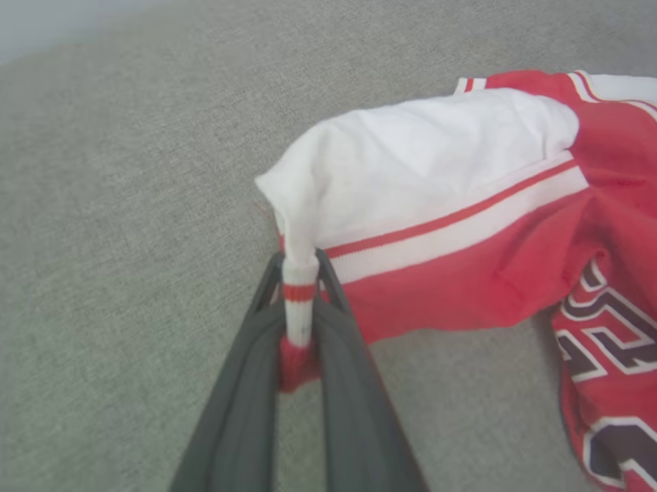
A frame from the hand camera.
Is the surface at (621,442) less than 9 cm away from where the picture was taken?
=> no
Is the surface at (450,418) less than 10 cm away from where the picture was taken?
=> no
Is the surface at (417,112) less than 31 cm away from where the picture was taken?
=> yes
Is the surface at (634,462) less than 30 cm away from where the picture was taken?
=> yes
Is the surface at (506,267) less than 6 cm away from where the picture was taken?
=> no
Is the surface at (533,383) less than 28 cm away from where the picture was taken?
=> yes
